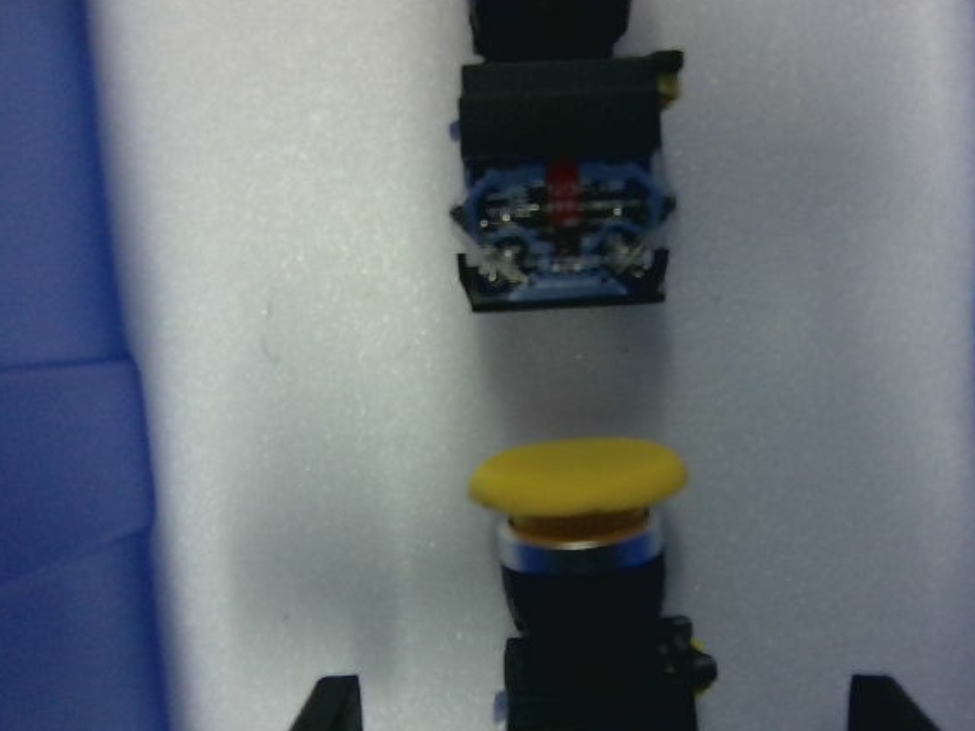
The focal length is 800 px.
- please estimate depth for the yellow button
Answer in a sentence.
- The image puts the yellow button at a depth of 13.8 cm.
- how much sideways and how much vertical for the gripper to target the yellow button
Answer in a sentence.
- Depth aside, aligning with the yellow button needs a move of 0.9 cm left and 4.7 cm up.
